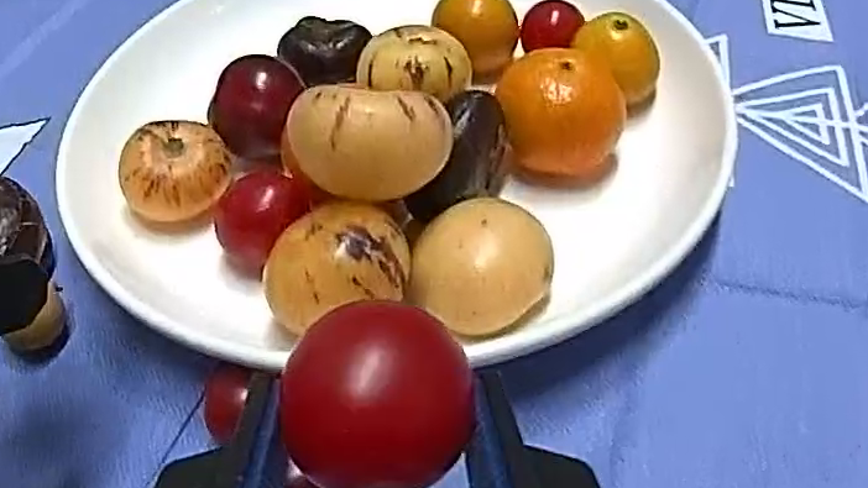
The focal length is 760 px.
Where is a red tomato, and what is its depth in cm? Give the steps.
Position in the image: (376, 416)
Opposite edges: (280, 401), (475, 401)
Size in the image = 475 - 280 = 195 px
Real size ≈ 2.8 cm
Depth = focal length · real size / size in the image = 760 · 2.8 / 195 = 10.9 cm
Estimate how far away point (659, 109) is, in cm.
28.6
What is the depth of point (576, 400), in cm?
21.7
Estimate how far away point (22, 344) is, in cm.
24.8
